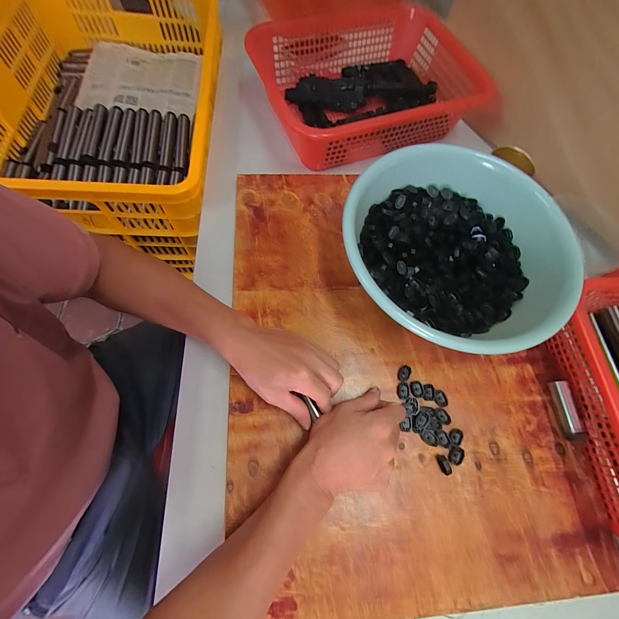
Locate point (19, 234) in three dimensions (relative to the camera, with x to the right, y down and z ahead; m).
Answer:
(-0.261, -0.068, 0.255)

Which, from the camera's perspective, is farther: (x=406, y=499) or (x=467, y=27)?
(x=467, y=27)

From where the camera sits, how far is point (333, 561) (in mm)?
314

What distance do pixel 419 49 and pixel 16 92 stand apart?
845 millimetres

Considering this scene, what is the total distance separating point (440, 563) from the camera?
318mm

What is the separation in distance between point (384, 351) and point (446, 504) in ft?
0.635

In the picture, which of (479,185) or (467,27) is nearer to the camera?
(479,185)

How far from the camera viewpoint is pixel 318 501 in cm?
28.4

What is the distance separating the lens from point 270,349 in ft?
1.048

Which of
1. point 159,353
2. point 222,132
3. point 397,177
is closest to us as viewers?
point 397,177

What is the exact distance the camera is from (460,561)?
1.051ft

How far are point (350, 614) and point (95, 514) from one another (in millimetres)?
356

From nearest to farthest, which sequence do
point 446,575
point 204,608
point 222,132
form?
point 204,608, point 446,575, point 222,132

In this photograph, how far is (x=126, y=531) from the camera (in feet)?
1.494

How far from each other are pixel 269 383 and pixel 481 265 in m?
0.346

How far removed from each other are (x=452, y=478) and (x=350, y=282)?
28.8 cm

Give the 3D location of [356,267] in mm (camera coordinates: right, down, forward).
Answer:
(56, -49, 338)

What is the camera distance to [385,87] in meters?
0.565

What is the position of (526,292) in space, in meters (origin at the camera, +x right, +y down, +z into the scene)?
(0.305, -0.023, 0.399)

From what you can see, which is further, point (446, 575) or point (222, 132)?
point (222, 132)

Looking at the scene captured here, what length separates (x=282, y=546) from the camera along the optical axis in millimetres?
260

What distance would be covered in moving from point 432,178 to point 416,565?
50.9cm

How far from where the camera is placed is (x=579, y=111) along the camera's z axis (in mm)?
487
